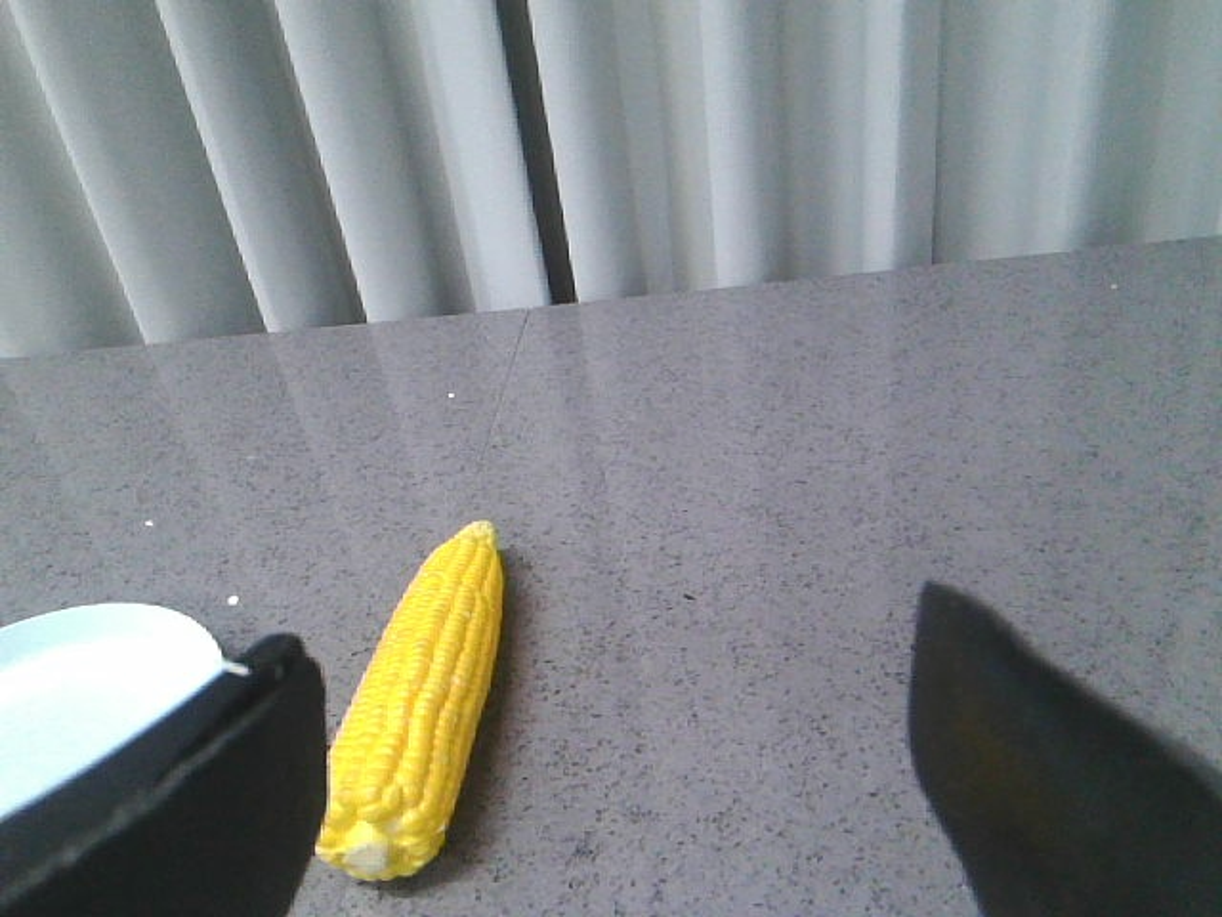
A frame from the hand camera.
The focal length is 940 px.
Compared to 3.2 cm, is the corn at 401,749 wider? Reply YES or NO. YES.
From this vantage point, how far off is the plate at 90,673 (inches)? Approximately 17.4 in.
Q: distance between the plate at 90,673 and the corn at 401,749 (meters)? Approximately 0.209 m.
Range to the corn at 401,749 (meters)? Approximately 0.322 m.
